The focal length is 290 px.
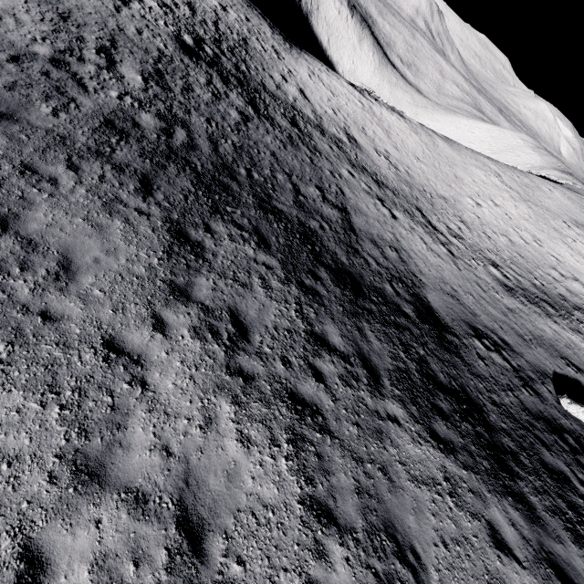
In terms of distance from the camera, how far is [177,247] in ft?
28.0

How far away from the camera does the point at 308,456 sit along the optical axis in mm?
6102

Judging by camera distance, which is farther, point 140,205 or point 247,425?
point 140,205

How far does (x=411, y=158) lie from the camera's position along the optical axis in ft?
98.9

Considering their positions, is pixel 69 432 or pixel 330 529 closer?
pixel 69 432

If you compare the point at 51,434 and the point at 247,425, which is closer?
the point at 51,434

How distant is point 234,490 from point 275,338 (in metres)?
3.62

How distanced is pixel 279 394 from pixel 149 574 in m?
3.58

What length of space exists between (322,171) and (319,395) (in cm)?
1575

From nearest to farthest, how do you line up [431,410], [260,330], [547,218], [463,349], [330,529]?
1. [330,529]
2. [260,330]
3. [431,410]
4. [463,349]
5. [547,218]

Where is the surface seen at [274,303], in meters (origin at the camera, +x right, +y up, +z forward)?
(-0.54, -0.34, 8.80)

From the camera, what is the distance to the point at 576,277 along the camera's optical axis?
81.2ft

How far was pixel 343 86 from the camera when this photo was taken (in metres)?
33.2

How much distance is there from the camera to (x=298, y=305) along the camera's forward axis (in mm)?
9219

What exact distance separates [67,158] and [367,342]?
10.8 m

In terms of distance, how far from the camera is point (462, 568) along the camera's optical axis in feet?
19.0

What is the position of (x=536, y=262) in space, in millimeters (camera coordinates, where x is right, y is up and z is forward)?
(20611, 2504, 24656)

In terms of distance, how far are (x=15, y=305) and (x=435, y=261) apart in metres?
18.8

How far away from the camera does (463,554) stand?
19.6ft

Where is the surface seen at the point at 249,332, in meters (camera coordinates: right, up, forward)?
(-1.12, -1.07, 7.70)

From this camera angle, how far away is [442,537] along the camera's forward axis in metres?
6.07

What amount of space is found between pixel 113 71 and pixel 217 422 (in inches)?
620

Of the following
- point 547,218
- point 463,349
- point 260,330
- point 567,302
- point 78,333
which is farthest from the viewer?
point 547,218
